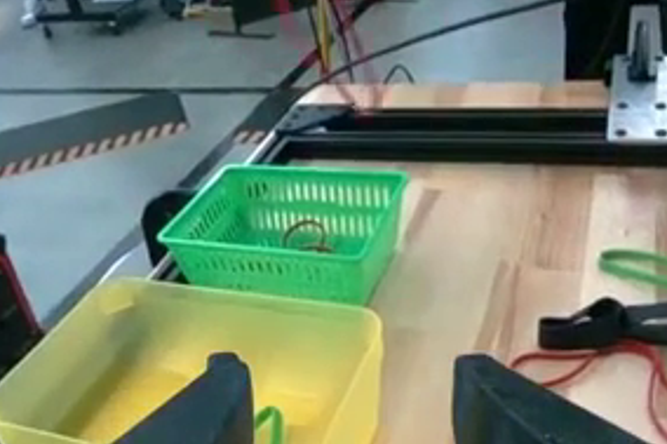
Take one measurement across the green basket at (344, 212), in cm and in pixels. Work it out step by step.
Physical span ≈ 15.5 cm
Opposite edges: (179, 215), (396, 240)
Span in pixels = √((396 - 179)² + (240 - 215)²) = 218 px
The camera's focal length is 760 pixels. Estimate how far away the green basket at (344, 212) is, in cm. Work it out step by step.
Depth = focal length × physical span / span in pixels = 760 × 15.5 / 218 = 54.0 cm
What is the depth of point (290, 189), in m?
0.589
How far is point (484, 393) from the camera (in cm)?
9.2
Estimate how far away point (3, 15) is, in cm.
503.2
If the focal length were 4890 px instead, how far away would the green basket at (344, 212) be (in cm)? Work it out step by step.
Depth = focal length × physical span / span in pixels = 4890 × 15.5 / 218 = 347.7 cm
